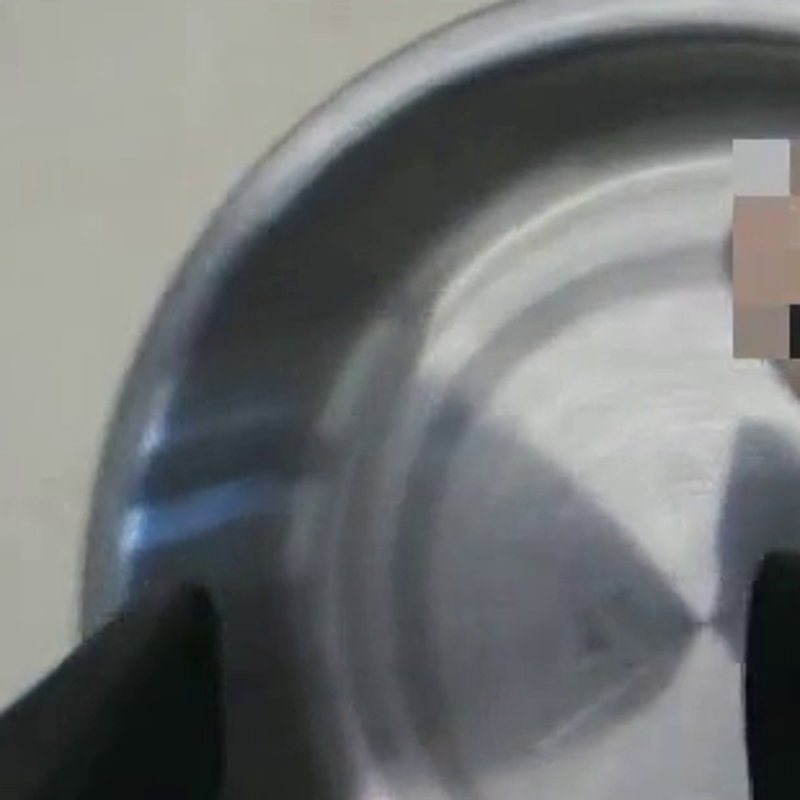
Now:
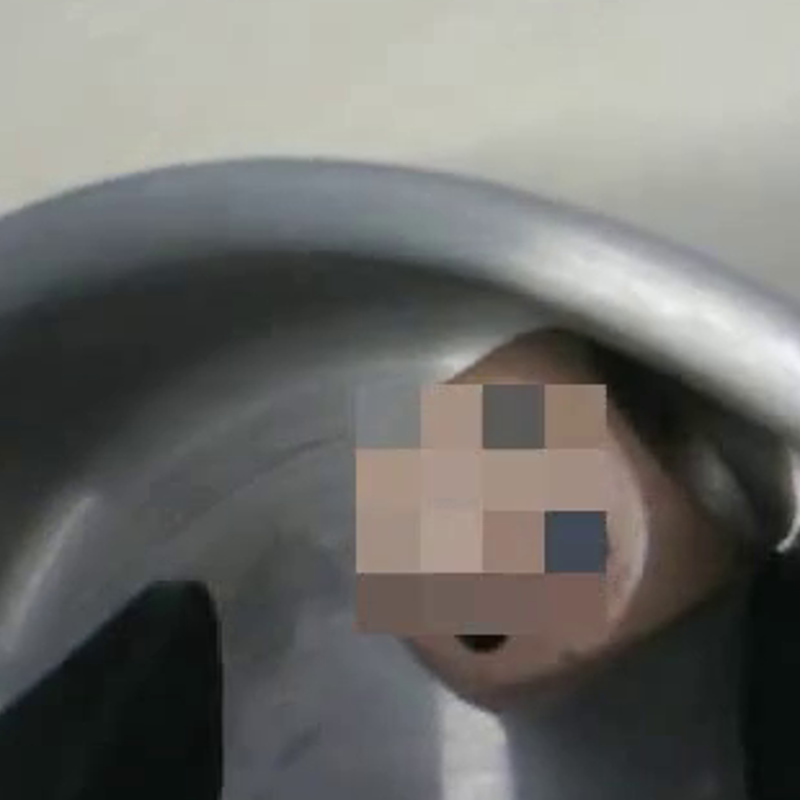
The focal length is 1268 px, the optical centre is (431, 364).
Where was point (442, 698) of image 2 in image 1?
[747, 406]
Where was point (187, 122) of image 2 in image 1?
out of view
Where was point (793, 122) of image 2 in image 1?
out of view
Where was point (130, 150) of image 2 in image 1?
out of view
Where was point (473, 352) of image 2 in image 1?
out of view
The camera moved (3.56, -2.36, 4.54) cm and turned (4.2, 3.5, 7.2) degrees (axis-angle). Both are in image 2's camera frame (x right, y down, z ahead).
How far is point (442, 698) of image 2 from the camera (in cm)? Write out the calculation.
Same point in image 1: (747, 406)
Lens distortion: small
Corrected for the turn = (747, 406) rotated by (-4.2, -3.5, -7.2) degrees = (676, 463)
Parallax in y = 463 - 698 = -235 px
Pixels from centre = 463 - 364 = 99 px
Depth = (focal length * move down - pixels from centre * move ahead) / parallax = (1268 * (-2.36) - 99 * 4.54) / (-235) = (-2992.48 - 449.46) / (-235) = -3441.94 / (-235) = 14.6 cm
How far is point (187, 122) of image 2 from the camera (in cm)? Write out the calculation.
Same point in image 1: out of view, so can't triangulate
Depth by eye ≈ 16.3 cm
